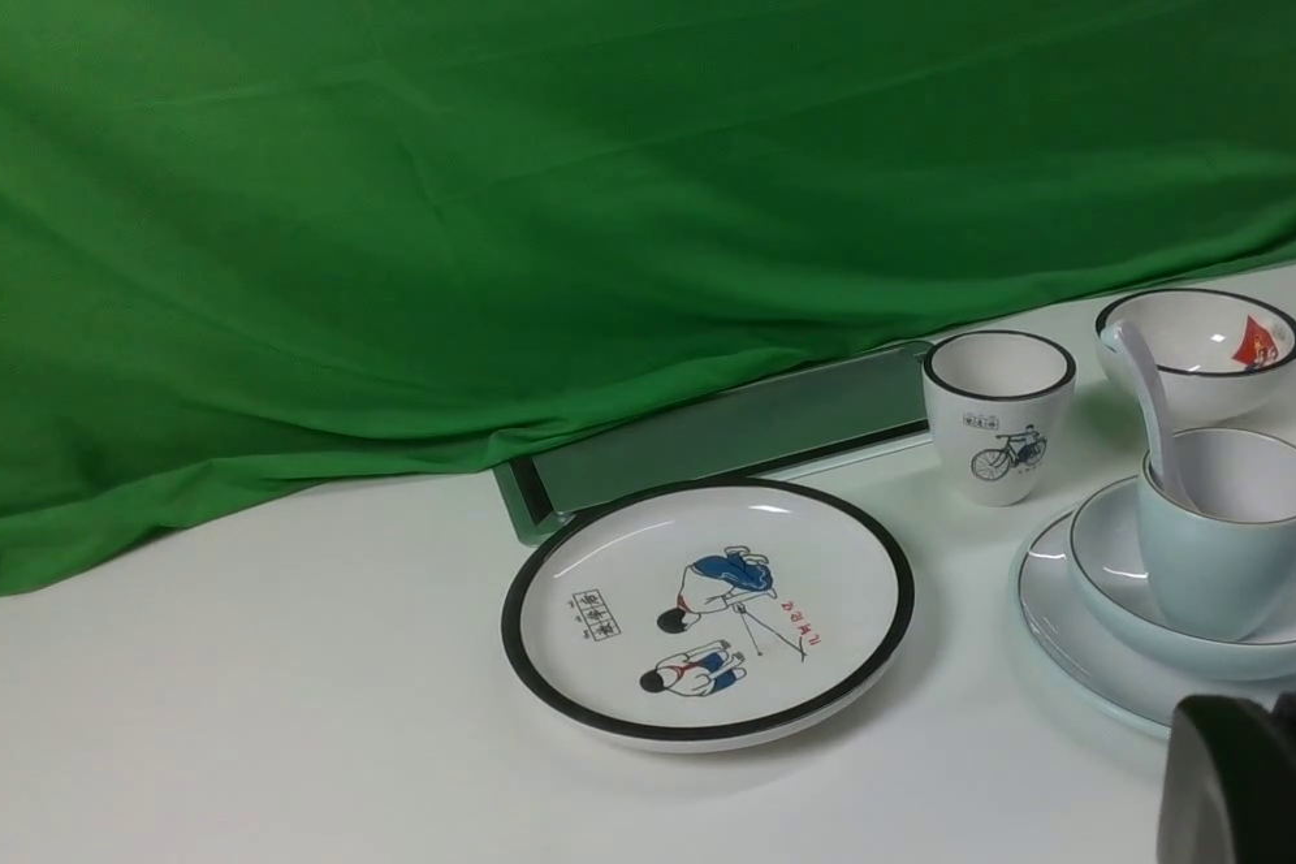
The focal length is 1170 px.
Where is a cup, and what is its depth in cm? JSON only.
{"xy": [999, 375], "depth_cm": 62.3}
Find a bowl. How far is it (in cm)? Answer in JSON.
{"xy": [1225, 342], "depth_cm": 69.8}
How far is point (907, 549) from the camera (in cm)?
60.2
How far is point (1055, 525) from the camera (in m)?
0.580
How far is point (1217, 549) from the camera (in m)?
0.472
